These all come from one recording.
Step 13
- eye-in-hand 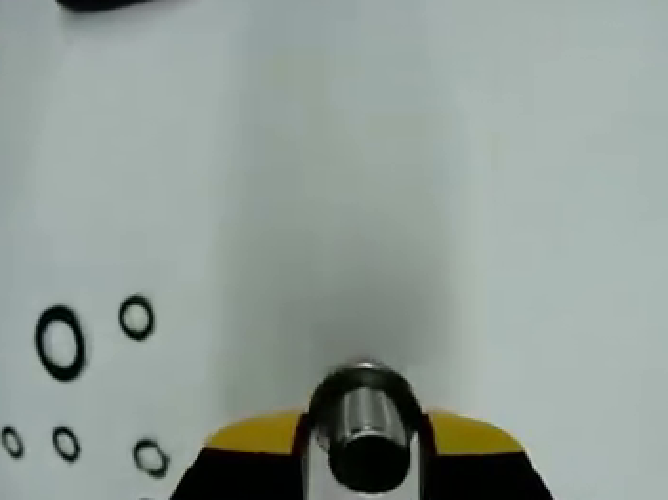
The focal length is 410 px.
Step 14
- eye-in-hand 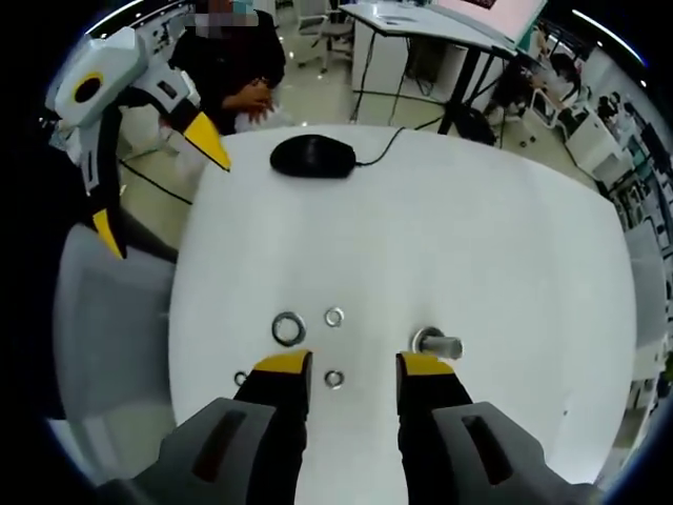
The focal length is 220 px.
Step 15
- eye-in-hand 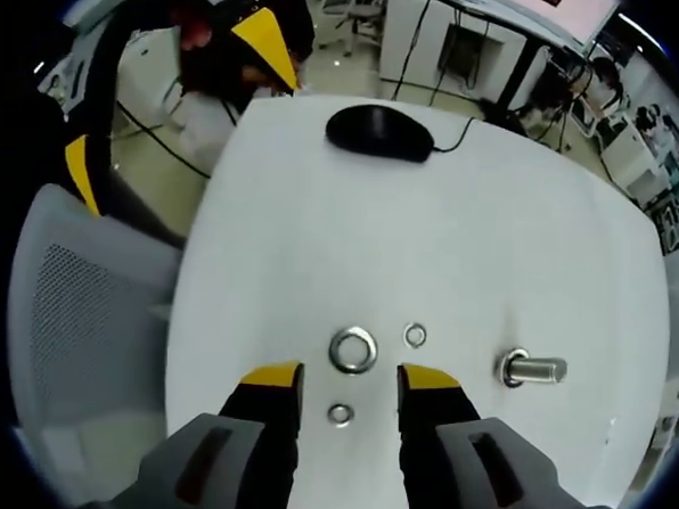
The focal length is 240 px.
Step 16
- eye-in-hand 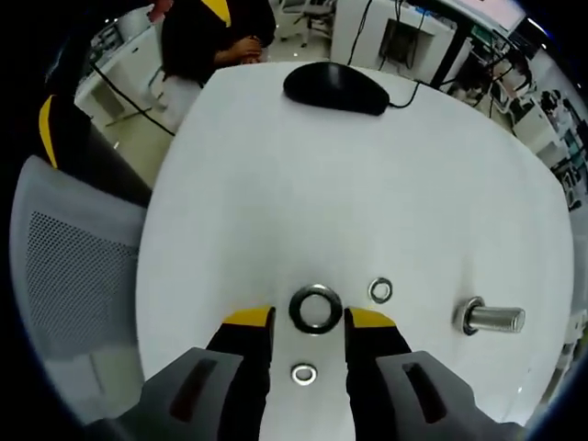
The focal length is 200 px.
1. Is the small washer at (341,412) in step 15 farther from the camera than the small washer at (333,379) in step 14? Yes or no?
No.
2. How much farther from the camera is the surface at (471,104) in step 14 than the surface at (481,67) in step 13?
43.8 in.
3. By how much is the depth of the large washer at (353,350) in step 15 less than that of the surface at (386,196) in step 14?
3.6 in.
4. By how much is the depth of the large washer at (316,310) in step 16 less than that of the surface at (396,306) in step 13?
1.1 in.
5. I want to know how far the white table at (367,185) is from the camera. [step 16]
5.7 in.
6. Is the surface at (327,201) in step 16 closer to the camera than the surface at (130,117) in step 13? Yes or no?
Yes.
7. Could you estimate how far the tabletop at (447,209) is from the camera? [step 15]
8.0 in.
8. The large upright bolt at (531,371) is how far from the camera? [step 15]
4.5 in.
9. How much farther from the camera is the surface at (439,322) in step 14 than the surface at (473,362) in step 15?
2.1 in.
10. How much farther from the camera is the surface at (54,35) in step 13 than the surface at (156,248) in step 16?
1.6 in.
